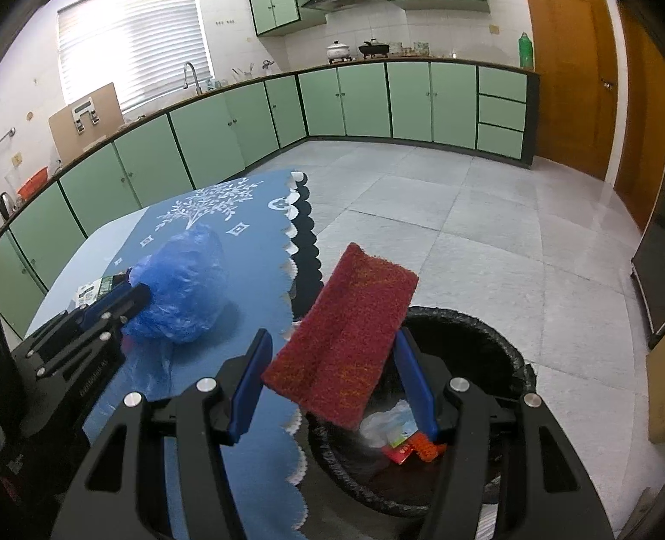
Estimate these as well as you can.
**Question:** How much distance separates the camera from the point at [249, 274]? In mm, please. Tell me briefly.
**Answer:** The depth of the point at [249, 274] is 248mm.

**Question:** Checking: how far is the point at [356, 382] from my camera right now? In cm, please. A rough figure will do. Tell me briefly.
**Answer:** Measured from the camera, the point at [356, 382] is 10cm away.

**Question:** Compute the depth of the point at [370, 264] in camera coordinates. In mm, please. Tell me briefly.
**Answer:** Along the camera's viewing axis, the point at [370, 264] is 132mm out.

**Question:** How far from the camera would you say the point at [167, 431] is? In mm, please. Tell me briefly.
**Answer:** Measured from the camera, the point at [167, 431] is 60mm away.

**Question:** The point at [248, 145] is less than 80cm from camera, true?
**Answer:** No.

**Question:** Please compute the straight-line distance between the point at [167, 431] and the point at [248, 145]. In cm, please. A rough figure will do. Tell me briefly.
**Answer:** The estimated distance from the point at [248, 145] to the point at [167, 431] is 223cm.

